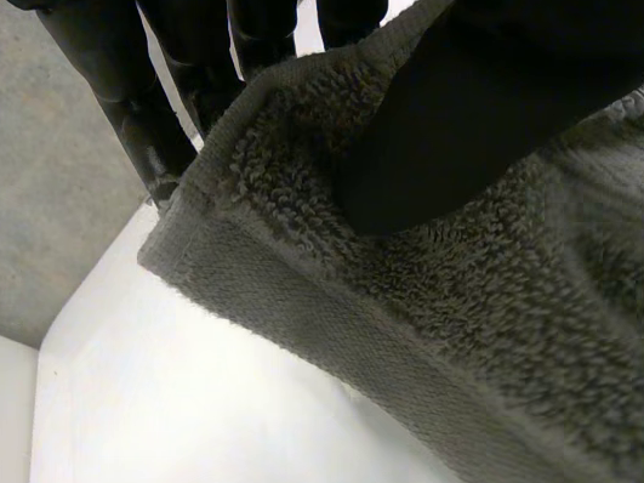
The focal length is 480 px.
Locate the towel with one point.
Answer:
(454, 351)

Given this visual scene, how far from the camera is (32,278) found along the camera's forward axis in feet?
1.894

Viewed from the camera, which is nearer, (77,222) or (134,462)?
(134,462)

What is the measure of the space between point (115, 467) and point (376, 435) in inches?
8.85

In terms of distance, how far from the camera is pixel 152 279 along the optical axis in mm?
476

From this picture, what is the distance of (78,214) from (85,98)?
0.135 m

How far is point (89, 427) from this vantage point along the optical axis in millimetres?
395

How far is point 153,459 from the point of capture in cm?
32.0

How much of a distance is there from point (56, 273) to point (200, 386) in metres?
0.355

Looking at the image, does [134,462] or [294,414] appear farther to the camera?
[134,462]

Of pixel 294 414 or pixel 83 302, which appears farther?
pixel 83 302

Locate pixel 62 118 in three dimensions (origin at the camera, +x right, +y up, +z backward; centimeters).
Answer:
(-28.9, 13.8, -53.5)

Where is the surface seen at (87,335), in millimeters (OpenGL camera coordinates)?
(-245, -99, -500)

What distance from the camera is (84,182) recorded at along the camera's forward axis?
1.860ft

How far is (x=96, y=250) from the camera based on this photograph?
0.597 meters

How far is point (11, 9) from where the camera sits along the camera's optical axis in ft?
1.586

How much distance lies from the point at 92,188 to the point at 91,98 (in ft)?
0.341

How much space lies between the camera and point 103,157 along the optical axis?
0.567m
